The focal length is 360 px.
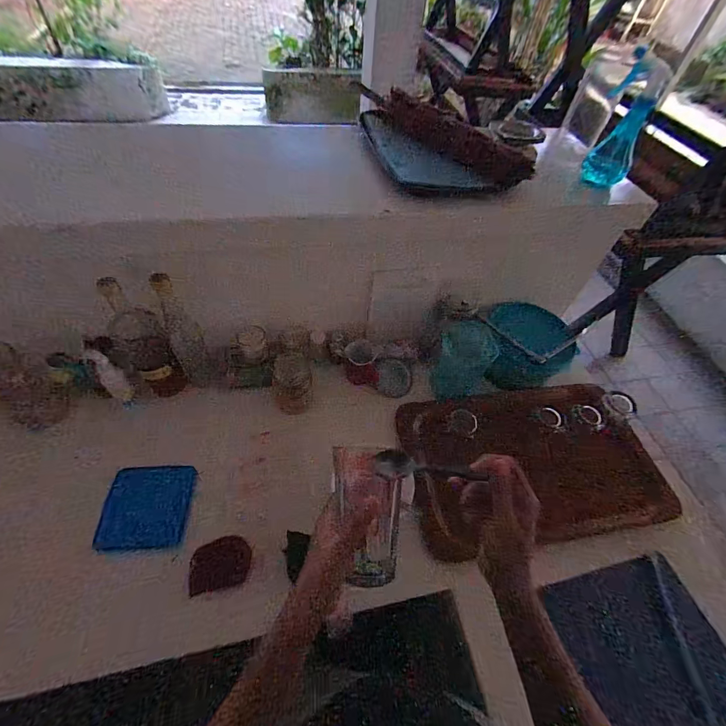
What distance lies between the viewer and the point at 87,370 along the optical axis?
67.1 centimetres

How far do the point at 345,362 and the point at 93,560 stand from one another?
0.570 m

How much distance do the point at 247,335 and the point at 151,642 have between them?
1.784ft

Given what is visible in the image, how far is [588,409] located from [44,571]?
3.134 feet

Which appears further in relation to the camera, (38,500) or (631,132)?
(631,132)

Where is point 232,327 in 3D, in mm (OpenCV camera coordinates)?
(-270, -73, 741)

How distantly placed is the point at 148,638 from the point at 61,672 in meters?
0.107

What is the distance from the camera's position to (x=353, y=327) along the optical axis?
809 mm

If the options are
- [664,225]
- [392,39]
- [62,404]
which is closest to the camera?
[62,404]

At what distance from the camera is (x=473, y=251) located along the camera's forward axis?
742mm

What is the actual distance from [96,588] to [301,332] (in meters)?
0.560

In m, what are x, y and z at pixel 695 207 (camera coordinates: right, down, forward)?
(1.241, -0.582, 1.329)

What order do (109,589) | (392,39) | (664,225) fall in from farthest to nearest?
1. (392,39)
2. (664,225)
3. (109,589)

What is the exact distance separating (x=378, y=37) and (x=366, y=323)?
84.11 inches

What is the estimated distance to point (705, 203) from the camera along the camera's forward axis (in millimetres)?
1296

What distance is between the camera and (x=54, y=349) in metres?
0.671

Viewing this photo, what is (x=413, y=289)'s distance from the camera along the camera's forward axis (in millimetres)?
795

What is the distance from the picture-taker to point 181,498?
666mm

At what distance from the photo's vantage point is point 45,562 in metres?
0.561

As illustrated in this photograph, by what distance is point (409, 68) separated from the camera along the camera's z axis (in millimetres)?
2172

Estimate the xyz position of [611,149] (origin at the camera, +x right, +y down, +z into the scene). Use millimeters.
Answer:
(480, -412, 689)

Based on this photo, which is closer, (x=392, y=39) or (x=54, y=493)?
(x=54, y=493)

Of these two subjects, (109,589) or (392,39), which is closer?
(109,589)
